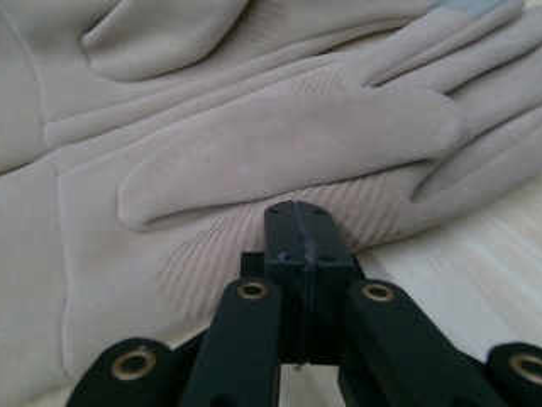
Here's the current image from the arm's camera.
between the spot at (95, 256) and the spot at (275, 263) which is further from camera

spot at (95, 256)

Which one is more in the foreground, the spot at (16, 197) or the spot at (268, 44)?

spot at (16, 197)

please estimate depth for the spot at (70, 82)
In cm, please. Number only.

16.4

